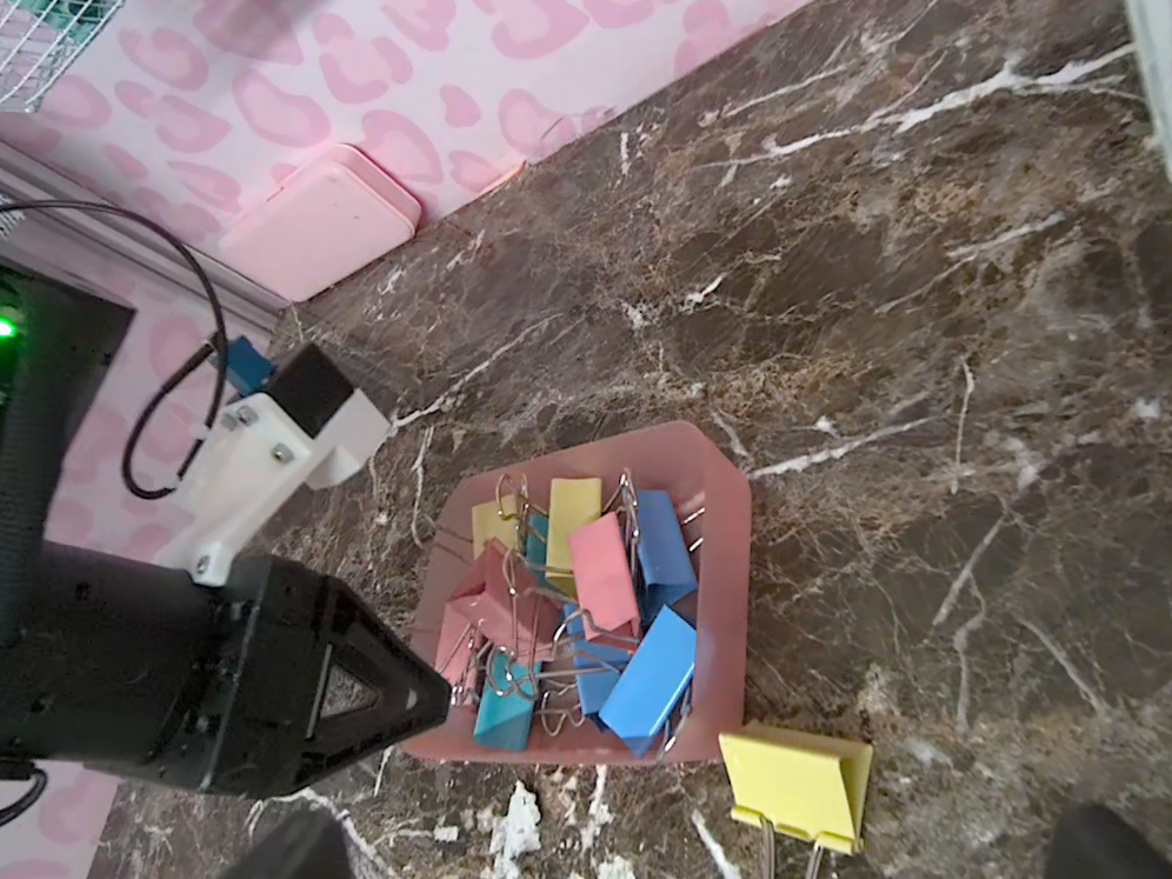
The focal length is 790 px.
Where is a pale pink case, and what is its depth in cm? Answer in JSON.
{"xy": [338, 214], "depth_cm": 68.1}
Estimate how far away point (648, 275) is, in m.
0.468
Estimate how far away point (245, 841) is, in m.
0.496
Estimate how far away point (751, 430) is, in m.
0.376
